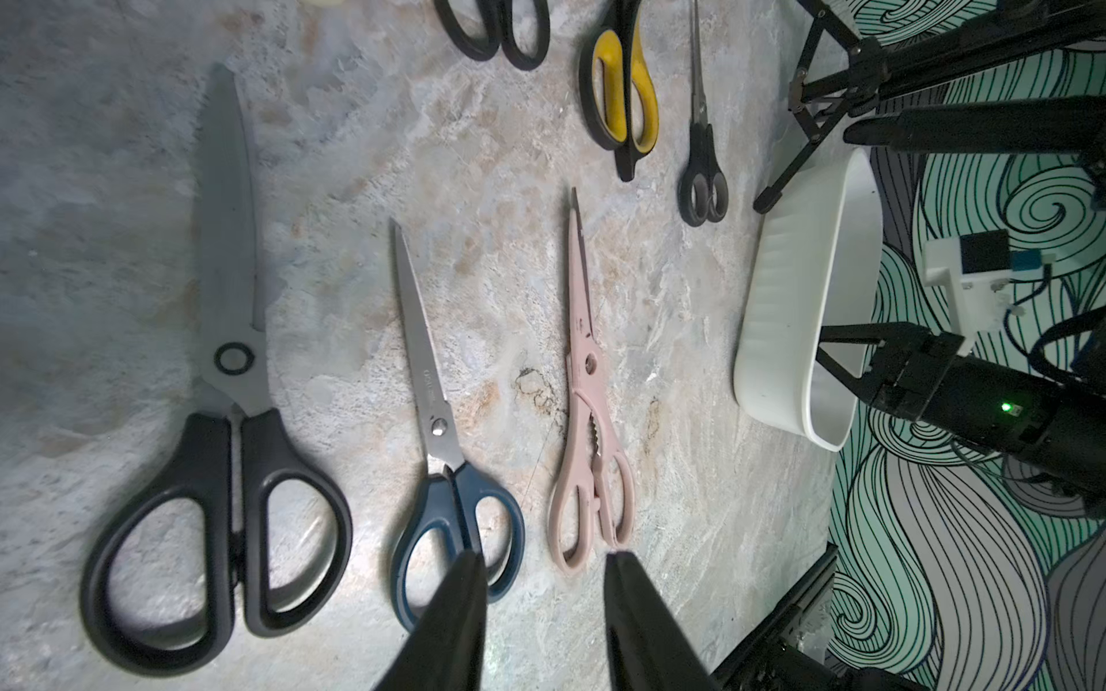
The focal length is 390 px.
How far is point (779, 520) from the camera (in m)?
0.477
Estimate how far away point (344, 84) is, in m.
0.140
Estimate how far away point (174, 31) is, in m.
0.111
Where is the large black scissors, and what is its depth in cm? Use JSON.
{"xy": [489, 46], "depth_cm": 16.8}
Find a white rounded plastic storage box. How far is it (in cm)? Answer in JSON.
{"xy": [815, 272], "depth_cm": 31.2}
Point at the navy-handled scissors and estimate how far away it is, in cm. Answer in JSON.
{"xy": [455, 485], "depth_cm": 17.5}
